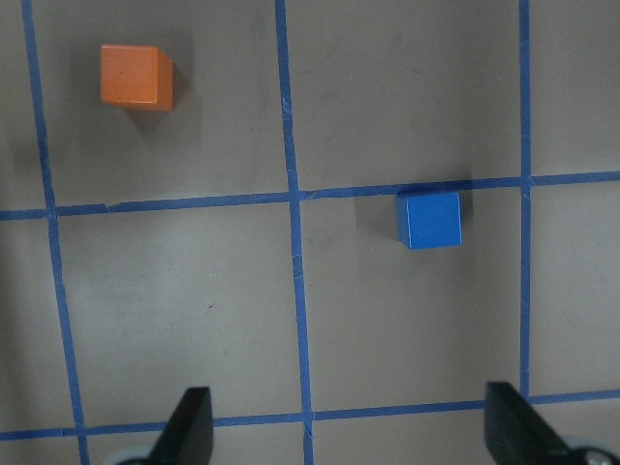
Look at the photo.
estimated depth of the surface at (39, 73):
17.1in.
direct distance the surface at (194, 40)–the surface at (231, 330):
11.5in.
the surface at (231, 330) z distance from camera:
18.6in.
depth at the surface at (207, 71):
17.3in.
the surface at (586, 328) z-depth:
18.9in.
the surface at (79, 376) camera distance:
18.7in.
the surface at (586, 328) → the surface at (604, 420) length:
4.3in.
